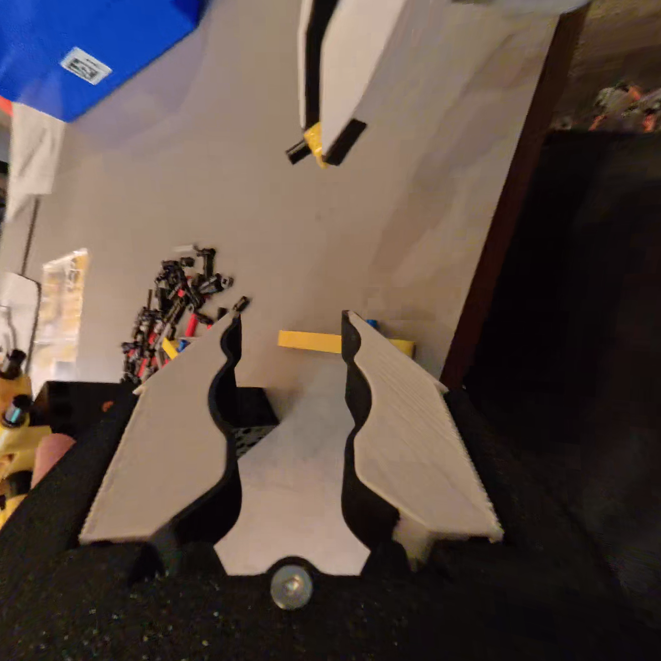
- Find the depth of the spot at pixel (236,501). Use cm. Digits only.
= 7.5
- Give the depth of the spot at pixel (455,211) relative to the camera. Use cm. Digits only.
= 15.5
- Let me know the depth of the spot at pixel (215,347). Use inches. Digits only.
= 4.2
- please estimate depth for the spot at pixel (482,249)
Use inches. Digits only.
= 5.8
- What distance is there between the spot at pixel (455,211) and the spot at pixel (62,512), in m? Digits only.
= 0.158
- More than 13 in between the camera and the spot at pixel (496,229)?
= no
